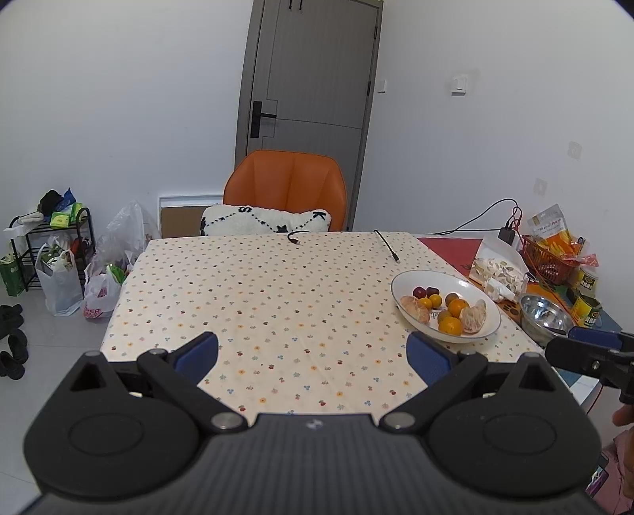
what's the gap in depth from pixel (238, 359) to the white cushion located at (266, 220)
(in centimetres) Tell me briefly.
=> 69.8 centimetres more distance.
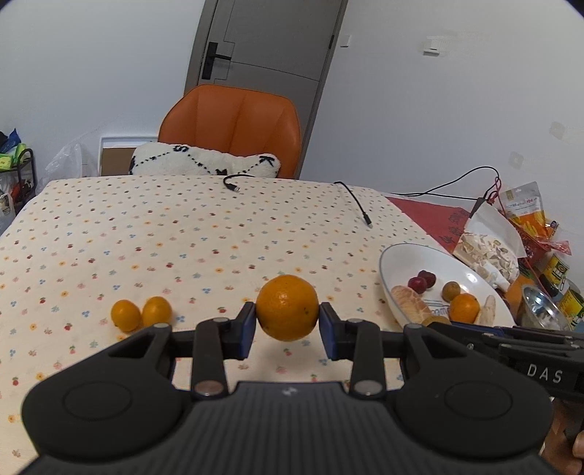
what's the gap in depth from pixel (236, 462) to pixel (340, 40)
(in centimetres) Tell me briefly.
=> 136.6 centimetres more distance.
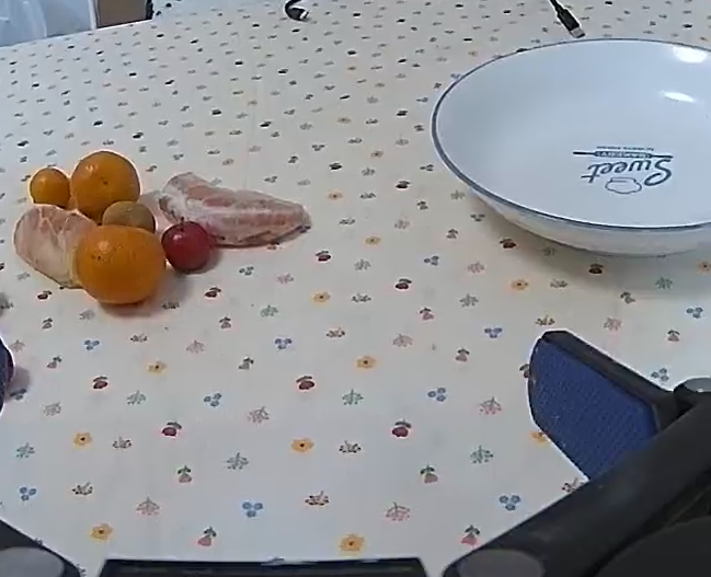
what's the gap in depth from the small red fruit located at (186, 246) to pixel (176, 41)
(in centimetres) Tell me briefly.
=> 28.6 centimetres more distance.
